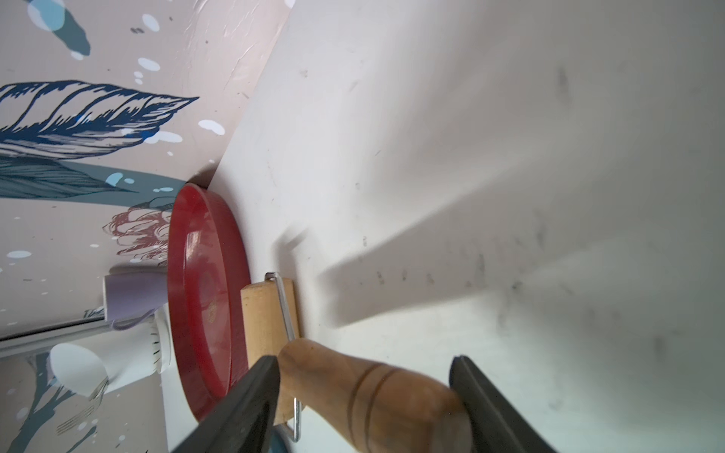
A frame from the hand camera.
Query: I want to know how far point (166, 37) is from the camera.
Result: about 22 cm
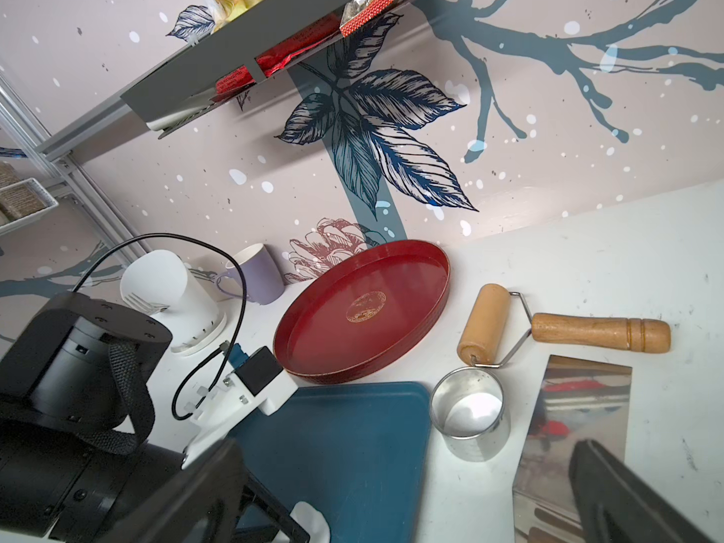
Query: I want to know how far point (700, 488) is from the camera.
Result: about 20 cm
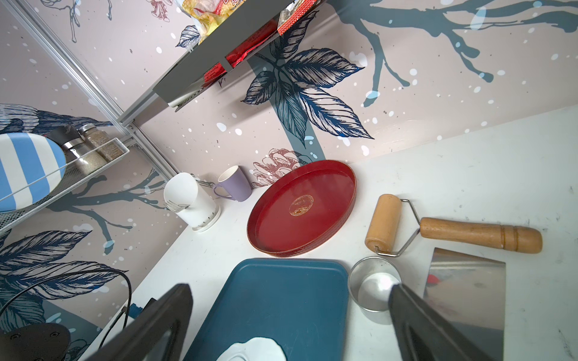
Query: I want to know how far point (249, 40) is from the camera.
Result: about 33 cm
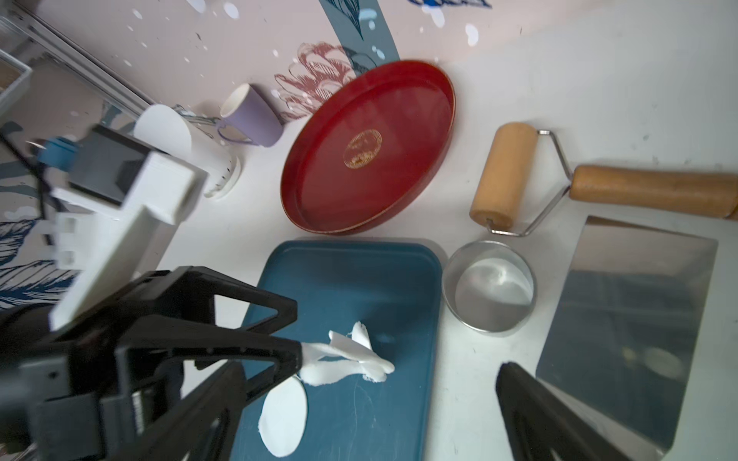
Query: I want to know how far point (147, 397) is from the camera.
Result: about 11 cm
